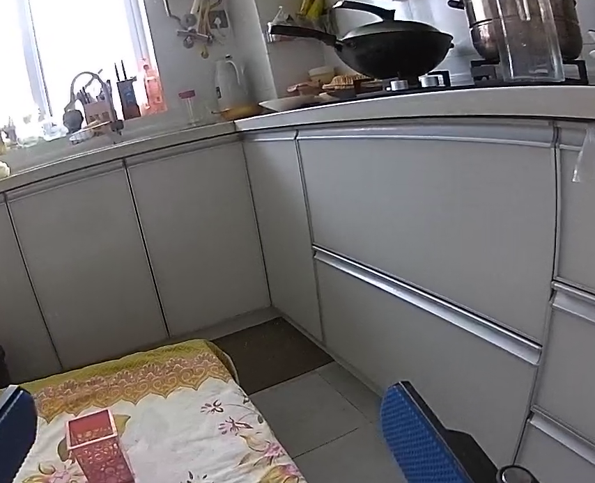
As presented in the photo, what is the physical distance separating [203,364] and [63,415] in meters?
0.309

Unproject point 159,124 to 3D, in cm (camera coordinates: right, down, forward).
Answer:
(-59.6, -53.0, 180.2)

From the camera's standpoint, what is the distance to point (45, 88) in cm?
164.8

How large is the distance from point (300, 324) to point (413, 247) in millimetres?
694

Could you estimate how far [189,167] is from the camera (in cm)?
137.9

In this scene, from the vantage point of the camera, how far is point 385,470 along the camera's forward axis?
88.8cm

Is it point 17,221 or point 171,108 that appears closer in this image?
point 17,221

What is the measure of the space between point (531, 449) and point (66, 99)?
2092mm

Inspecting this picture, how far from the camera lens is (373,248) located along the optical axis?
947 millimetres

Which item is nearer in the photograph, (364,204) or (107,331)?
(364,204)

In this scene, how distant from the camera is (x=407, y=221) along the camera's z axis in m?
0.818

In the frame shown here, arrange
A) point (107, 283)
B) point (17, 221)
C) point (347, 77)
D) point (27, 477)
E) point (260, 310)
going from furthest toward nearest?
point (260, 310), point (347, 77), point (107, 283), point (17, 221), point (27, 477)

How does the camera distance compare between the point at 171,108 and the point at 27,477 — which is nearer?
the point at 27,477

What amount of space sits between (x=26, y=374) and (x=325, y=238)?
1.107 metres

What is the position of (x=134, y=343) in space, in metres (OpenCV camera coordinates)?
(-0.567, 0.359, 1.402)

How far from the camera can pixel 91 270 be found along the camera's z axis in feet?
4.205

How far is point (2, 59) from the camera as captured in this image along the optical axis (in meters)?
1.524

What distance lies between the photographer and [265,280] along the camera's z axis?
5.249 ft

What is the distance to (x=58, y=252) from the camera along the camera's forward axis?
121.8cm

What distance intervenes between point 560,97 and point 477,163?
19.7 cm

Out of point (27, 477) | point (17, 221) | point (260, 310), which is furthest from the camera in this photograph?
point (260, 310)

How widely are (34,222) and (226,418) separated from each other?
0.926 meters

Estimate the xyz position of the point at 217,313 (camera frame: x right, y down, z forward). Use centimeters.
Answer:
(-29.1, 26.3, 153.5)
